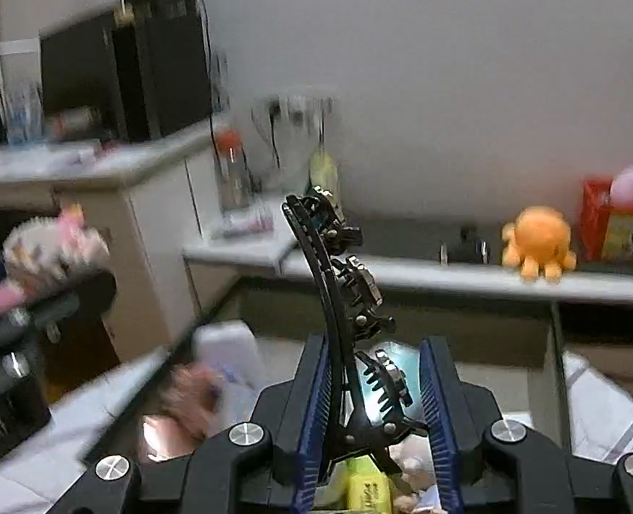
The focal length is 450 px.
(1) What depth does the camera see pixel (379, 274) at? In centimetres, please. A rough figure will do. Number only.
Solution: 106
(2) What depth does the camera see pixel (467, 14) at? In centimetres, please. A rough figure will do. Number only.
Solution: 101
(3) What depth does the camera see pixel (262, 156) at? In centimetres, please. A rough figure will do. Number only.
Solution: 141
(4) What depth does the camera see pixel (472, 10) at? In centimetres, please. A rough figure will do. Number only.
Solution: 100
